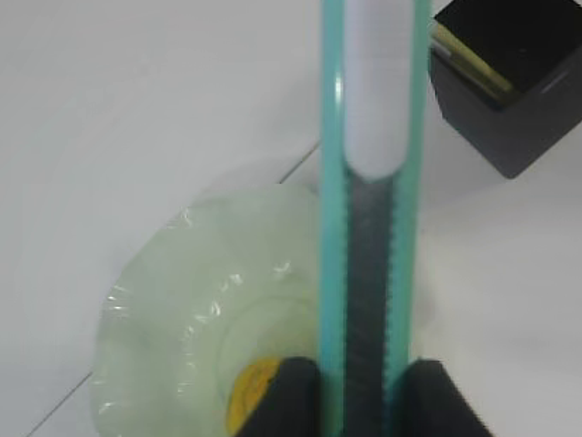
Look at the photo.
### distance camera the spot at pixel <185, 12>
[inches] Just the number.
24

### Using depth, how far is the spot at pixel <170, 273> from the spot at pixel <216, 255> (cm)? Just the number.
3

